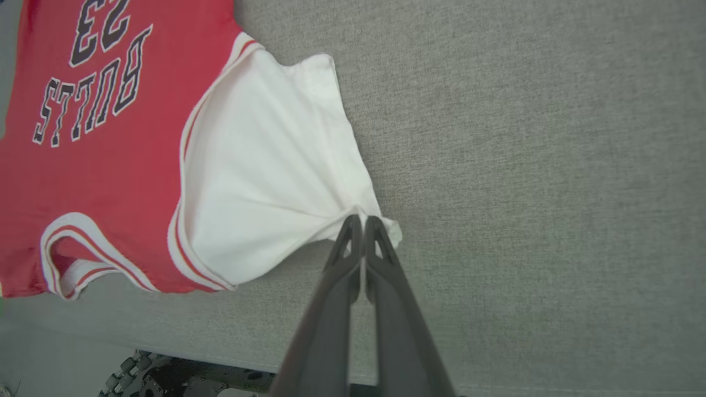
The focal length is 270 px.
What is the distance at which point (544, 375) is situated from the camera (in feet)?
0.41

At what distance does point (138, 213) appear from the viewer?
6.54 inches

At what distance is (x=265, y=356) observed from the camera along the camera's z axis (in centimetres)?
16.5

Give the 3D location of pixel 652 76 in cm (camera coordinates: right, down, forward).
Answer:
(13.2, -5.4, 11.2)

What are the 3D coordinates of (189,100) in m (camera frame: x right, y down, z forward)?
(-0.100, -0.060, 0.164)

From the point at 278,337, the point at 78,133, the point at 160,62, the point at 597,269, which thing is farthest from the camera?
the point at 78,133

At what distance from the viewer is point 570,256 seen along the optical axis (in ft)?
0.40

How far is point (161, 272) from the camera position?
166mm

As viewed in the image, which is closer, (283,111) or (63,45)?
(283,111)

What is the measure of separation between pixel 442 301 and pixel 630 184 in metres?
0.10

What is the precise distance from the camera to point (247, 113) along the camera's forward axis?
0.466ft

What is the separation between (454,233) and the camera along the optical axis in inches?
5.27

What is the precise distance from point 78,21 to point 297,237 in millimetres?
308

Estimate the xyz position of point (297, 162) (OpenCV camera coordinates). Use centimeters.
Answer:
(-2.7, -1.7, 13.2)

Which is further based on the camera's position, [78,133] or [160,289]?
[78,133]

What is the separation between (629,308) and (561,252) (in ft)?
0.12

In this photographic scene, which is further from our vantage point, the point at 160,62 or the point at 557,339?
the point at 160,62

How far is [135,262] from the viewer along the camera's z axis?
17.0cm

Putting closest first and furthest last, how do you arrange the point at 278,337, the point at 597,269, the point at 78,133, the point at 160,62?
the point at 597,269, the point at 278,337, the point at 160,62, the point at 78,133

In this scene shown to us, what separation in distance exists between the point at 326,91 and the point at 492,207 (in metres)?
0.10

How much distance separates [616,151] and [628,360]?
95 millimetres

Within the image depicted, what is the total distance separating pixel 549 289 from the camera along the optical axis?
12.4 cm

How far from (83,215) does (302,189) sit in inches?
7.06
